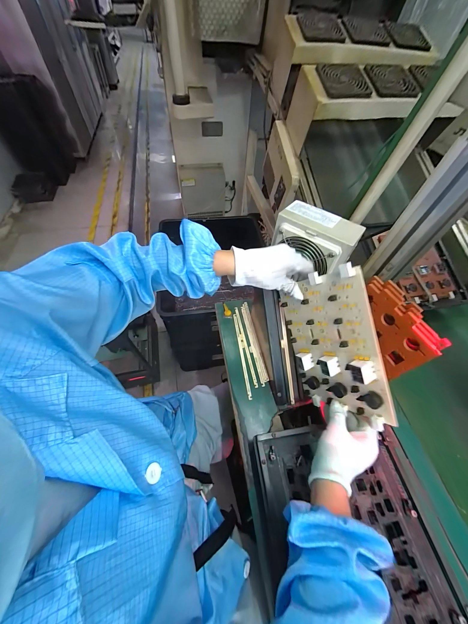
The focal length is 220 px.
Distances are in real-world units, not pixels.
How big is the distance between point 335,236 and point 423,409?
436mm

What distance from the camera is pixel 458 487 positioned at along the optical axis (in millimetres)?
400

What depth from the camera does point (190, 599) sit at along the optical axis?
0.767ft

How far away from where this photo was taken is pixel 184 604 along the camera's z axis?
0.226 meters

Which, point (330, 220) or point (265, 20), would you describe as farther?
point (265, 20)

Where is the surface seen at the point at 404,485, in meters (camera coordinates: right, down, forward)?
(0.265, 0.270, 0.346)

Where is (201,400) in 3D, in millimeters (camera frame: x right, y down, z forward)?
(-92, 251, 632)

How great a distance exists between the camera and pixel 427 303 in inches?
22.40

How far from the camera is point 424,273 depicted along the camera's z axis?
0.590m

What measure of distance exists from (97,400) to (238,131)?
1671 mm

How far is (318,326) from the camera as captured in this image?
356 millimetres

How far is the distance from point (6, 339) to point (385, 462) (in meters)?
0.531

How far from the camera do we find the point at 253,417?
0.453 meters

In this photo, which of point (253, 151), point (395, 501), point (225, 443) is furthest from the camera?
point (253, 151)

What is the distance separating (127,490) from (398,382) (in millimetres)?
579

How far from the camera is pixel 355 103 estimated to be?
0.570 m

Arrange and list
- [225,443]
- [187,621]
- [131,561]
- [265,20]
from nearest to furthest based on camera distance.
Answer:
[131,561] < [187,621] < [225,443] < [265,20]

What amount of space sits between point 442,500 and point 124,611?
0.502 m

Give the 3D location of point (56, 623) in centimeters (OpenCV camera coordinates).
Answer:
(-10.5, 18.4, 13.1)

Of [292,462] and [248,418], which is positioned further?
[248,418]

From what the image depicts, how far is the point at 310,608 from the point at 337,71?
0.998m

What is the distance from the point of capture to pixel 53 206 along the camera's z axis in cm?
215.9

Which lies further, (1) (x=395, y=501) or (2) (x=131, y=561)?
(1) (x=395, y=501)
